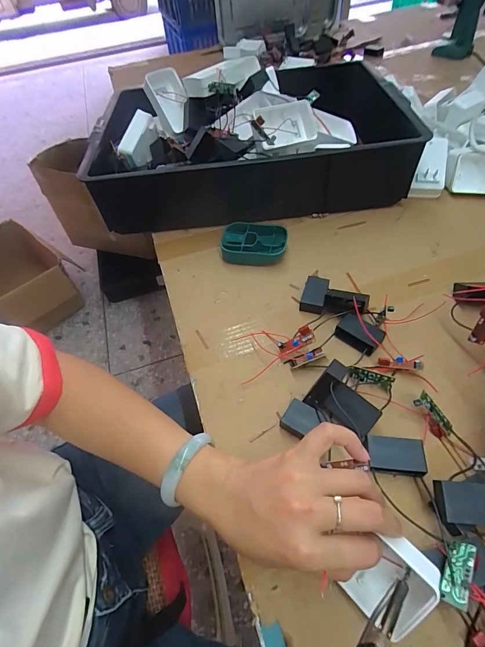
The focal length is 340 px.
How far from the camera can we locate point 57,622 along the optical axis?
0.867 ft

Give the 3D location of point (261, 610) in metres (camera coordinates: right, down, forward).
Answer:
(0.014, 0.218, 0.256)

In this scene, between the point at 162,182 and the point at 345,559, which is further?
the point at 162,182

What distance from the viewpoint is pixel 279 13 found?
4.888 feet

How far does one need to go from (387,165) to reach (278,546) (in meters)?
0.483

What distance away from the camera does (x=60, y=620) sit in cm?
26.6

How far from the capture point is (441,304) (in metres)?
0.393

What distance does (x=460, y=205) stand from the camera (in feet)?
1.780

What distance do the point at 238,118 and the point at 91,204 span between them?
3.258ft

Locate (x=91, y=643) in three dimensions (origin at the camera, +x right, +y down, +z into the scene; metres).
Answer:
(-0.137, 0.291, 0.303)

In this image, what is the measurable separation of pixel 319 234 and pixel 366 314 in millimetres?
178

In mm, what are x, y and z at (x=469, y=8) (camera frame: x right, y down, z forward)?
(585, -811, 891)

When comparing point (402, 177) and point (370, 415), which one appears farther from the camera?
point (402, 177)

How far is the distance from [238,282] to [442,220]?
0.327 m

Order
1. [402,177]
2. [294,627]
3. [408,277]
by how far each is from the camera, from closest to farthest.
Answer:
1. [294,627]
2. [408,277]
3. [402,177]

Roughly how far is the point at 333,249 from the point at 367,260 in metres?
0.051

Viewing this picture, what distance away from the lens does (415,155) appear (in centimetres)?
47.7

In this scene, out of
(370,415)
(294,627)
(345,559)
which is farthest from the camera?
(370,415)

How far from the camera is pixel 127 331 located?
138.7 centimetres

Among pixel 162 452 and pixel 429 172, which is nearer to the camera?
pixel 162 452

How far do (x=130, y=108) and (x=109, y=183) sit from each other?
0.204m

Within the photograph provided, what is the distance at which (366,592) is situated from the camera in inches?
9.77

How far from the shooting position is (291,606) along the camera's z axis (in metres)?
0.256
